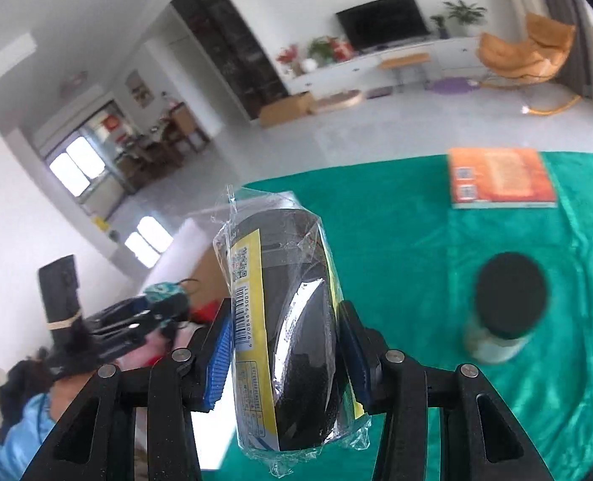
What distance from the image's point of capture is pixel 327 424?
85mm

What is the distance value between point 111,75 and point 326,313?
5.73m

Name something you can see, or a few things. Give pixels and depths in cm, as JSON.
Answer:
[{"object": "green tablecloth", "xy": [415, 255], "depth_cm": 36.6}, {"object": "orange book", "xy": [500, 181], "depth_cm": 33.4}, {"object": "black-lidded jar", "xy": [504, 309], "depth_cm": 15.9}, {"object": "yellow label", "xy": [252, 338], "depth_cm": 10.0}]

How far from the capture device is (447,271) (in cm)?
32.1

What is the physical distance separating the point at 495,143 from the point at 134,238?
3546mm

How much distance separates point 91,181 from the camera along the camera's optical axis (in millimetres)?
3680

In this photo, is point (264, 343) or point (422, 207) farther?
point (422, 207)

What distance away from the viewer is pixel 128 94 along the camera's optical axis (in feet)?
11.84

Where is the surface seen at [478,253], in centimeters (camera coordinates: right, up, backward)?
(26.4, -1.9, -31.0)

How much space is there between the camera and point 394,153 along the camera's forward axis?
1488 mm

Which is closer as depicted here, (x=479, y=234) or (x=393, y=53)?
(x=479, y=234)

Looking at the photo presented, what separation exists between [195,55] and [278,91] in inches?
78.19

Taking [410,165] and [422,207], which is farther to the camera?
[410,165]

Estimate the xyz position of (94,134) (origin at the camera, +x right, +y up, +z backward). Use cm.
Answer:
(-390.5, 207.7, -360.2)

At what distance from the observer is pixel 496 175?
0.34m

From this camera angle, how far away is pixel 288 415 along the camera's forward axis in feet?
0.28

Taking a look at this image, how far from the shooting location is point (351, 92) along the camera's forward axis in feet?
7.70

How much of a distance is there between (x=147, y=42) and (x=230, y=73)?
5.644 ft
